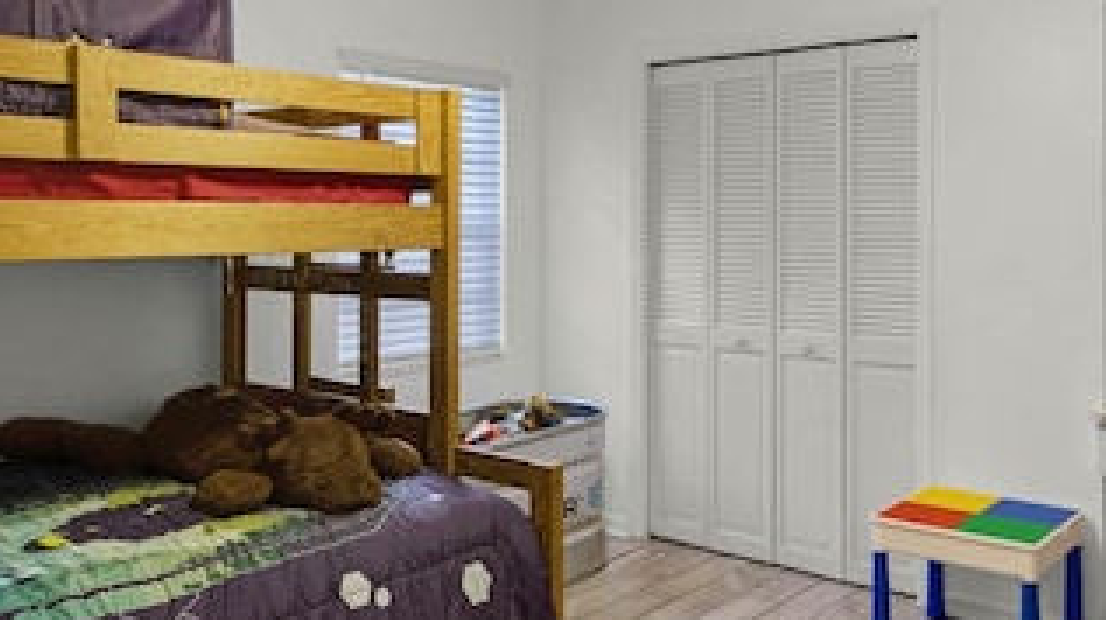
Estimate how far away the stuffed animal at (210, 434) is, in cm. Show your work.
Edge pixels: (141, 446), (279, 417)
Actual size ≈ 37.3 cm
Size in the image = sqrt((279 - 141)^2 + (446 - 417)^2) = 141 px
Focal length ≈ 1110 px
Depth = focal length * actual size / size in the image = 1110 * 37.3 / 141 = 293.6 cm
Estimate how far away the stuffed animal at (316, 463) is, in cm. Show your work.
Edge pixels: (264, 469), (379, 470)
Actual size ≈ 27.7 cm
Size in the image = sqrt((379 - 264)^2 + (470 - 469)^2) = 115 px
Depth = focal length * actual size / size in the image = 1110 * 27.7 / 115 = 267.4 cm
